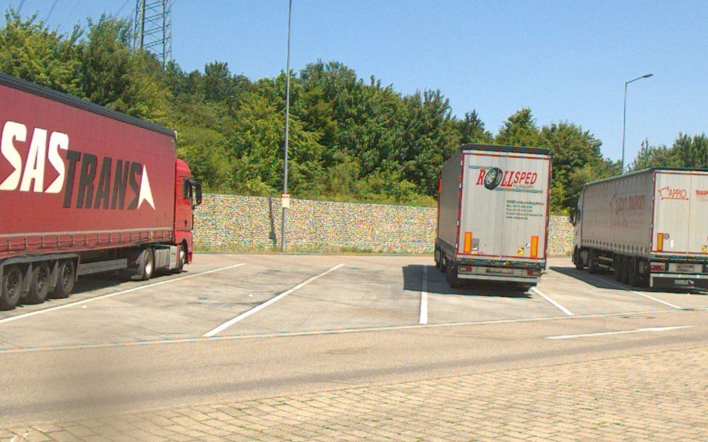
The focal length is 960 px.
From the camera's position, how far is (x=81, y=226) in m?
21.2

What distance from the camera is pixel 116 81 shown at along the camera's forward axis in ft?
153

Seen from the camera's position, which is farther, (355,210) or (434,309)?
(355,210)

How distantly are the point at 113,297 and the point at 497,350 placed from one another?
10.7m

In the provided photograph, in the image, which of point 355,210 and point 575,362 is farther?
point 355,210

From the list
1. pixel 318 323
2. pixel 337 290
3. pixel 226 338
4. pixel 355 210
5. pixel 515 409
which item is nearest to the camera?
pixel 515 409

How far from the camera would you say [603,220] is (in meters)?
39.7

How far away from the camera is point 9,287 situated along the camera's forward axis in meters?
18.1

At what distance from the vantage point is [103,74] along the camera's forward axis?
4606cm

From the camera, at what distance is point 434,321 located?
19.4m

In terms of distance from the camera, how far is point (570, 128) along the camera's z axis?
239 ft

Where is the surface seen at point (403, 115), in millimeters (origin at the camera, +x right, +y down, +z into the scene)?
(3122, -6259, 60001)

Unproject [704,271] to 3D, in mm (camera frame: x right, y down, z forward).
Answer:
(11785, 1593, 31345)

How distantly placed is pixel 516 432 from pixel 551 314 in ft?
49.5

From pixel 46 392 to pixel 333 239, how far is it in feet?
137

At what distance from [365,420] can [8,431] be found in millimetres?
2577

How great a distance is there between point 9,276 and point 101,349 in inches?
201

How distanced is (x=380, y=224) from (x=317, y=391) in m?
45.0

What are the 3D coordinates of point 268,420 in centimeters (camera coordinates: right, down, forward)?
(-67, 149, 758)

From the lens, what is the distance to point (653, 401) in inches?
344

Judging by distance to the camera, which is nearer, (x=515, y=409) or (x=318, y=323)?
(x=515, y=409)

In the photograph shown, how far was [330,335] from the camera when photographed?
1623 centimetres

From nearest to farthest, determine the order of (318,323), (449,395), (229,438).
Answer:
(229,438), (449,395), (318,323)
